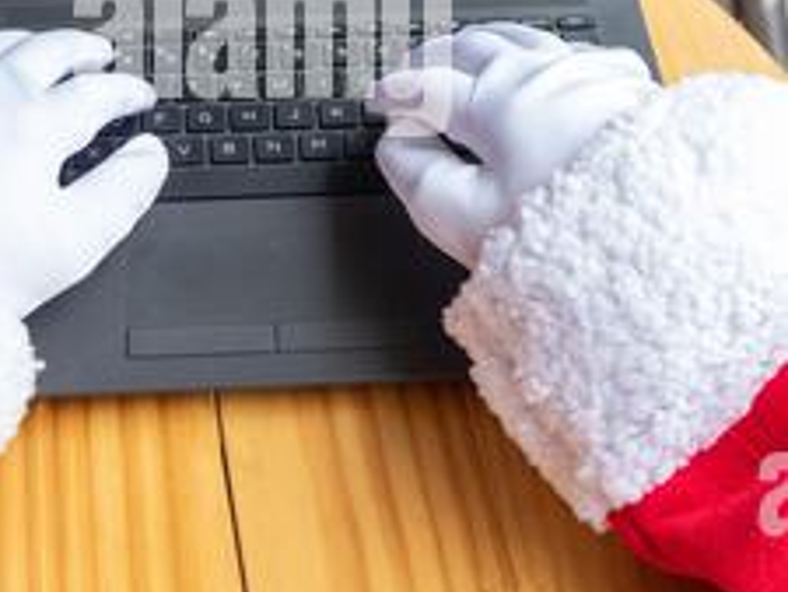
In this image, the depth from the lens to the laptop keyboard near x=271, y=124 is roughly 1.30 meters.
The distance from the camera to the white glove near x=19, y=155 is 1.22 meters.
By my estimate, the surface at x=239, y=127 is 1.30 meters from the camera.
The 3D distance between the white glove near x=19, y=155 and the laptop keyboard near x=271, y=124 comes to 0.13 meters.
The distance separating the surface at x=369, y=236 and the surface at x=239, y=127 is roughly 0.08 meters.
